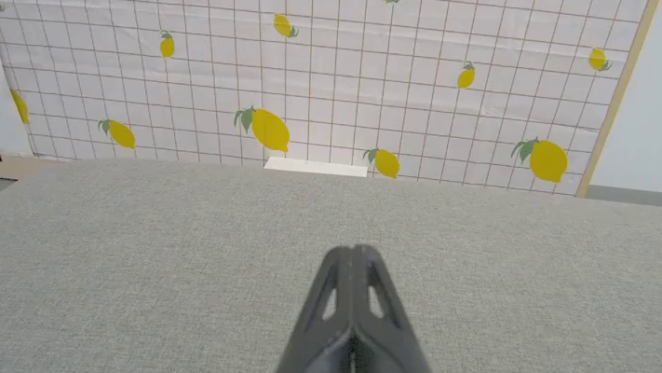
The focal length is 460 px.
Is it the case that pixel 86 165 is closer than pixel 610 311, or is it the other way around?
pixel 610 311

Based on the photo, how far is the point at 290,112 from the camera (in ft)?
3.123

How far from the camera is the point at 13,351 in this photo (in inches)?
9.75

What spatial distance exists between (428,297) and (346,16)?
681 mm

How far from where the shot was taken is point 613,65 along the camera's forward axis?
84.4cm

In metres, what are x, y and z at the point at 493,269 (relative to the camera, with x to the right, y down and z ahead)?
(0.118, 0.061, 0.325)

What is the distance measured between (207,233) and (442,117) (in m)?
0.677

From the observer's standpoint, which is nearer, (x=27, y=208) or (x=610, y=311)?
(x=610, y=311)

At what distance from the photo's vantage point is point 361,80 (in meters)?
0.908

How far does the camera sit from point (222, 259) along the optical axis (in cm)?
32.2

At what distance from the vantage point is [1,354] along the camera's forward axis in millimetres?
244

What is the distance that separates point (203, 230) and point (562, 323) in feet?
0.869

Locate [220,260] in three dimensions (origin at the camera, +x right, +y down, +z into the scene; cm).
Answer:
(-7.9, 5.3, 32.2)

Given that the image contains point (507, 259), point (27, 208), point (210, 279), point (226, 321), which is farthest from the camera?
point (27, 208)

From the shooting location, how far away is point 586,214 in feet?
1.387

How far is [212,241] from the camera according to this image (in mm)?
343

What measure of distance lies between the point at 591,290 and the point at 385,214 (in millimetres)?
168

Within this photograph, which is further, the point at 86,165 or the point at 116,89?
the point at 116,89

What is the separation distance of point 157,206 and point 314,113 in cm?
59.5

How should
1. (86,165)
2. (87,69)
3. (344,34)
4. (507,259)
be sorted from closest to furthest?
(507,259) → (86,165) → (344,34) → (87,69)

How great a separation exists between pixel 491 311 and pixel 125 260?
0.254 m

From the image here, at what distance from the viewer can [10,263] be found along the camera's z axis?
31.8 cm

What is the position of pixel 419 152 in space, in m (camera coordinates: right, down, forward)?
(0.186, -0.071, 0.964)
